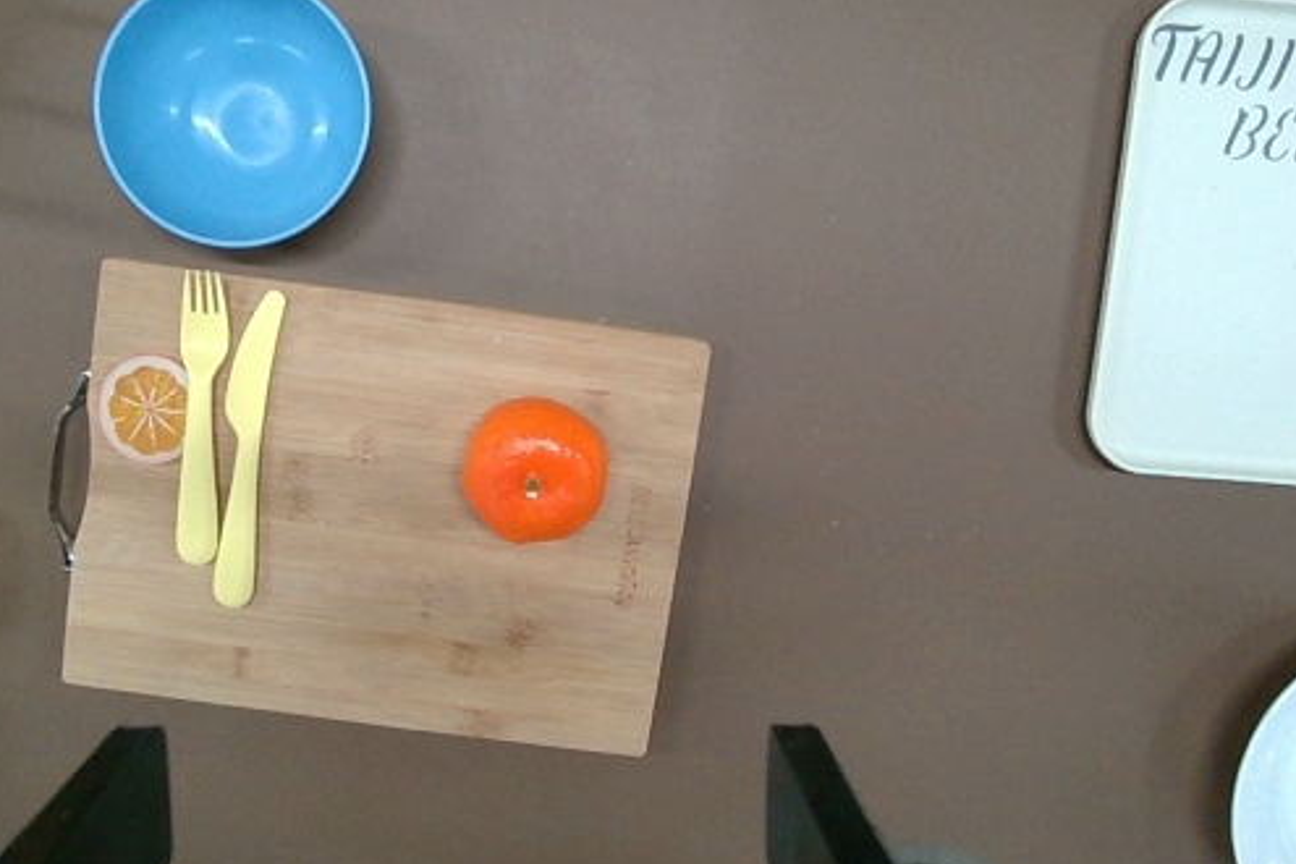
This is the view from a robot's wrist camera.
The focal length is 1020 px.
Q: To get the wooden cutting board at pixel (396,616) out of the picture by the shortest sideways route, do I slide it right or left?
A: left
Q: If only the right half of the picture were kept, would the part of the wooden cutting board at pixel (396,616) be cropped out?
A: yes
